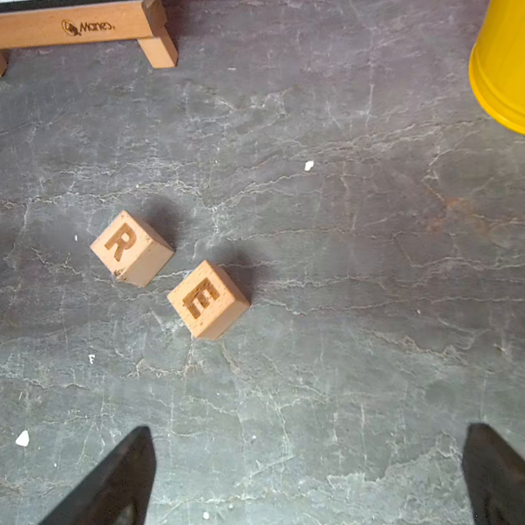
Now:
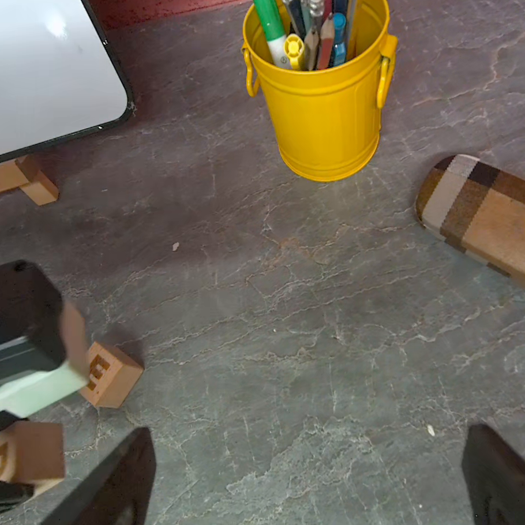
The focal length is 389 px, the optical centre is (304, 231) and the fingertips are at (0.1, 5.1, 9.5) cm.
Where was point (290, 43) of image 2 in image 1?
out of view
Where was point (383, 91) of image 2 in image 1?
out of view
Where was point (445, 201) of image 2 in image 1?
out of view
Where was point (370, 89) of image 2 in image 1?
out of view
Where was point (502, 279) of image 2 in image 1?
out of view
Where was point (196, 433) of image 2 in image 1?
[301, 402]
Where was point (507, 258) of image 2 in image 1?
out of view
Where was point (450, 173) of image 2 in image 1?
out of view
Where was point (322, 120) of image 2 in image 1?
out of view
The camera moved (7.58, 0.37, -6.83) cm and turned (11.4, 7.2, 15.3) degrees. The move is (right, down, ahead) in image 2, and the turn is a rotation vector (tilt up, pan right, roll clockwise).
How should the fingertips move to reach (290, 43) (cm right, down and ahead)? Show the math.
In image 1: out of view, so can't triangulate
Depth ~ 22.6 cm
Right of the camera ~ -0.8 cm
Down from the camera ~ -10.2 cm
Offset = (right, down, depth) - fingertips = (-0.8, -10.2, 22.6) - (0.1, 5.1, 9.5) = (-0.9, -15.3, 13.1) cm
Between the fingers? no
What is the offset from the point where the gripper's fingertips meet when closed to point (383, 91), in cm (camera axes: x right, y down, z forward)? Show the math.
In image 1: out of view, so can't triangulate
Depth ~ 26.9 cm
Right of the camera ~ 5.5 cm
Down from the camera ~ -9.0 cm
Offset = (right, down, depth) - fingertips = (5.5, -9.0, 26.9) - (0.1, 5.1, 9.5) = (5.4, -14.1, 17.4) cm
Between the fingers? no
